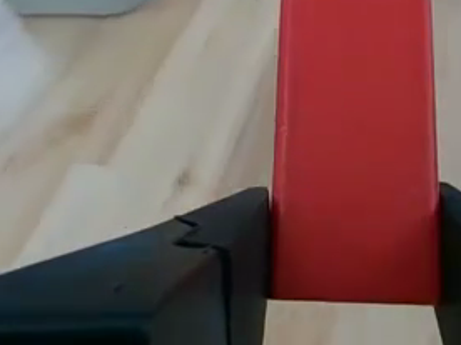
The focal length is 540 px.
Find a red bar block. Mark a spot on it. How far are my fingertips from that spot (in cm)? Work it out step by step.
Where the fingertips would meet: at (343, 214), depth ≈ 11.0 cm
Red bar block: at (356, 140), depth ≈ 10.3 cm
Ahead = object depth - fingertip depth = 10.3 - 11.0 = -0.7 cm
Right of the fingertips ≈ 0.2 cm
Down from the fingertips ≈ -1.5 cm
Total distance = sqrt(ahead^2 + right^2 + down^2) = sqrt((-0.7)^2 + 0.2^2 + (-1.5)^2) = 1.7 cm
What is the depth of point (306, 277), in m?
0.096
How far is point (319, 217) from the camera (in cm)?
9.9
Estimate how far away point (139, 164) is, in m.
0.322
